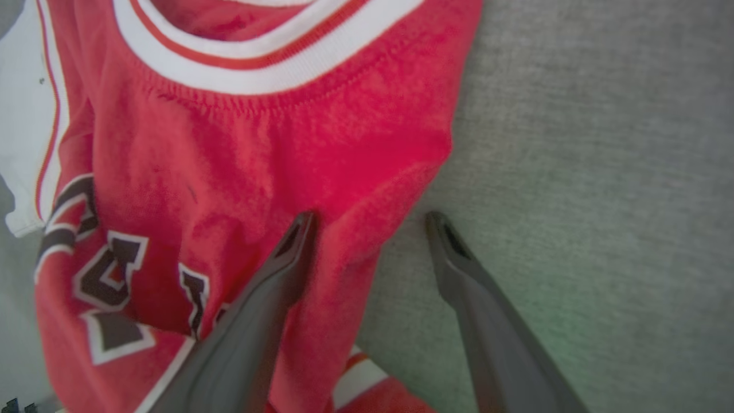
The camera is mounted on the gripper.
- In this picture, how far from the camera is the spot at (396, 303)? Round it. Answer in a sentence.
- The spot at (396, 303) appears at a camera distance of 11 centimetres.
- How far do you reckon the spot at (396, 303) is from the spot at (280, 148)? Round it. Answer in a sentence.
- The 3D distance between the spot at (396, 303) and the spot at (280, 148) comes to 8 centimetres.
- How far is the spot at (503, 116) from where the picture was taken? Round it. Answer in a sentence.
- From the lens, the spot at (503, 116) is about 9 centimetres away.
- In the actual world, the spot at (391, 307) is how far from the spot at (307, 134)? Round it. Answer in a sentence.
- Measured point to point, the spot at (391, 307) and the spot at (307, 134) are 7 centimetres apart.
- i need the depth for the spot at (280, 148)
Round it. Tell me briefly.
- The spot at (280, 148) is at a depth of 11 centimetres.
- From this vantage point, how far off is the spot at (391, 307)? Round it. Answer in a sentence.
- By my estimate, the spot at (391, 307) is 11 centimetres from the camera.
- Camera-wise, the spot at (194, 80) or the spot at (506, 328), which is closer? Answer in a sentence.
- When the spot at (194, 80) and the spot at (506, 328) are compared by distance to the camera, the closer is the spot at (506, 328).
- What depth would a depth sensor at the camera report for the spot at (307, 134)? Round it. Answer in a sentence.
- The z-distance from the camera to the spot at (307, 134) is 10 centimetres.
